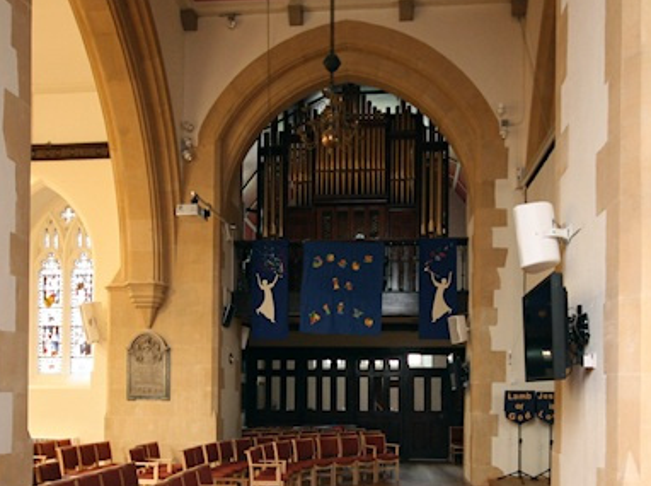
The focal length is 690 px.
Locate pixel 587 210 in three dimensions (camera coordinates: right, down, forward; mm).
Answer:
(1388, -162, 3734)

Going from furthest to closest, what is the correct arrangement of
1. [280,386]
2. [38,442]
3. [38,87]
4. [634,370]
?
1. [280,386]
2. [38,87]
3. [38,442]
4. [634,370]

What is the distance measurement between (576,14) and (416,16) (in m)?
5.58

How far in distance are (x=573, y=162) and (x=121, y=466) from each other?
14.0 ft

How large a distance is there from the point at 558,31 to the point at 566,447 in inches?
102

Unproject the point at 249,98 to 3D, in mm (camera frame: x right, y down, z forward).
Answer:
(-1043, -1947, 9710)

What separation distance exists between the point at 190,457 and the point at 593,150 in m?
5.46

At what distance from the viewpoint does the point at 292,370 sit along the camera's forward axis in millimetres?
12301

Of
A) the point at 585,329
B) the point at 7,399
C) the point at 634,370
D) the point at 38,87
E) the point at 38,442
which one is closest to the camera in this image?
the point at 634,370

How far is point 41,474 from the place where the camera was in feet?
19.7

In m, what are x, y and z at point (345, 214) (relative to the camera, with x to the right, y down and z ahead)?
(0.33, -0.47, 12.11)

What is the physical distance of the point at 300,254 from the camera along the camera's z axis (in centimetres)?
1153

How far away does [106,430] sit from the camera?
8962 mm

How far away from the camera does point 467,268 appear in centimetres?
1039

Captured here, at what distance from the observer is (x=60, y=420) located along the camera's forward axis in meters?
10.2

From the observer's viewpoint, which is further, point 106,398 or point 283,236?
point 283,236

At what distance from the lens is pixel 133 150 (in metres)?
8.62

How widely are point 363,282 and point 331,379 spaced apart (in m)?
2.88

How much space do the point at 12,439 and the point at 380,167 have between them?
8448mm

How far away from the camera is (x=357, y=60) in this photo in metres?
9.71

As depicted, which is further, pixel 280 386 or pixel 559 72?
pixel 280 386

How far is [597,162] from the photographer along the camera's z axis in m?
3.58

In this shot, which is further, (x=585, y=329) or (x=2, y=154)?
(x=2, y=154)
